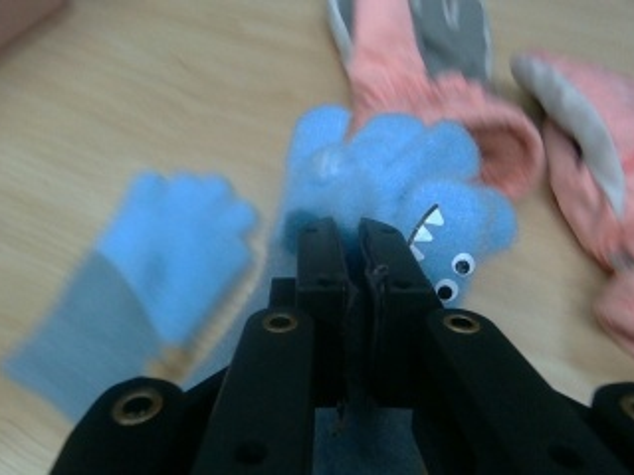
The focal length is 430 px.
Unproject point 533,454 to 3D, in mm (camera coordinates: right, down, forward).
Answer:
(23, 23, 47)

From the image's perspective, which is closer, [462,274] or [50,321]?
[462,274]

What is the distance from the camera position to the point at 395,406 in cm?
7.8

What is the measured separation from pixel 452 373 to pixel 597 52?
36.1 cm

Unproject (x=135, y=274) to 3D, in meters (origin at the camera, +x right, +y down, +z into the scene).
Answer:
(-0.084, 0.017, 0.196)

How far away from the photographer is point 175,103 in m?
0.281

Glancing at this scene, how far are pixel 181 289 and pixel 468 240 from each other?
0.462ft

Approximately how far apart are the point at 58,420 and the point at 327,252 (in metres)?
0.159

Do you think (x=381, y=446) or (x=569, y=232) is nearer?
(x=381, y=446)

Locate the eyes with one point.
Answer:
(446, 289)

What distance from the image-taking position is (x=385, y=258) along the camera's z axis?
8.4cm

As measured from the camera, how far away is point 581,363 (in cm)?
19.6

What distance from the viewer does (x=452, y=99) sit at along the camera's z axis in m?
0.223

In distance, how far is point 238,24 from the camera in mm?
332

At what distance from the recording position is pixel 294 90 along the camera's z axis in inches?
11.49

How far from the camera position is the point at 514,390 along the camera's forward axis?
0.185 feet

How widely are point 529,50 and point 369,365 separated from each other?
32.9cm

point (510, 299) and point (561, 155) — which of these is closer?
point (510, 299)
